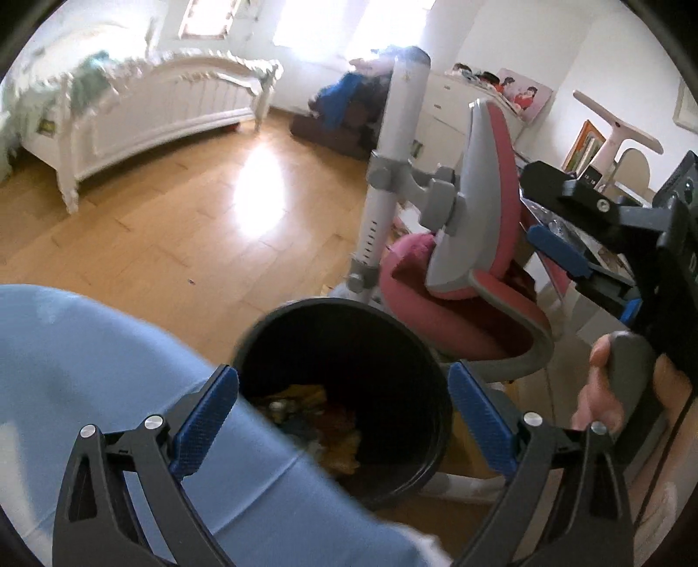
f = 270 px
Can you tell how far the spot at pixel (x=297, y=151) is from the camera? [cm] ~196.3 cm
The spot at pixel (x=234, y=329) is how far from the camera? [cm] ~76.3 cm
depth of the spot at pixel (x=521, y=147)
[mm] ~1597 mm
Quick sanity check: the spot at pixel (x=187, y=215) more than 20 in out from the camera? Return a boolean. true
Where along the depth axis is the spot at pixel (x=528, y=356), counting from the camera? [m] ~0.389 m
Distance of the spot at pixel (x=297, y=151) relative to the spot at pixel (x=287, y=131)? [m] ~0.602 m
